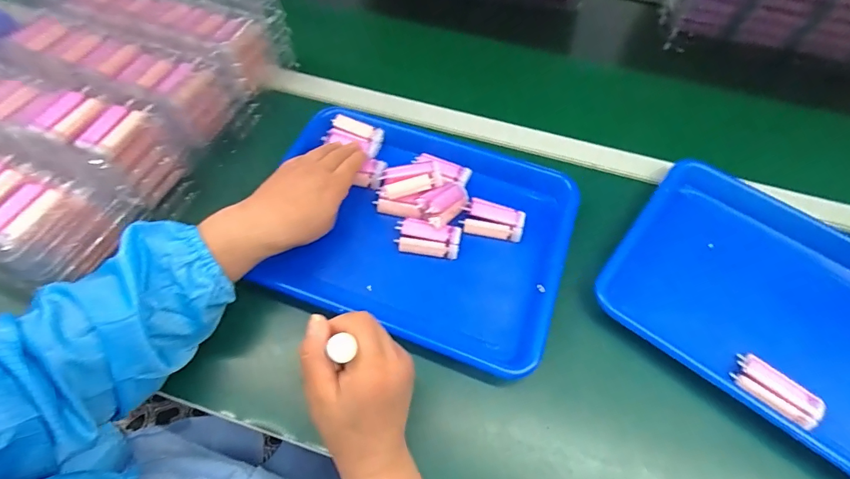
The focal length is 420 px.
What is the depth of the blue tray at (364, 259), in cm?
46.0
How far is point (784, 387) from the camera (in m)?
0.377
